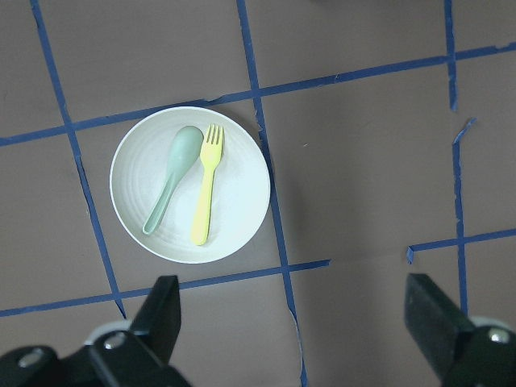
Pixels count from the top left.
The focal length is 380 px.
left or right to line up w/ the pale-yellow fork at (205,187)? Left
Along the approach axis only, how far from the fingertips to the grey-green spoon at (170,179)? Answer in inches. 12.6 in
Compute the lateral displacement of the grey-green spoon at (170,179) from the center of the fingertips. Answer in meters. Left: 0.138 m
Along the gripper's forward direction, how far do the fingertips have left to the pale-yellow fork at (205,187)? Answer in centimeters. 32.1 cm
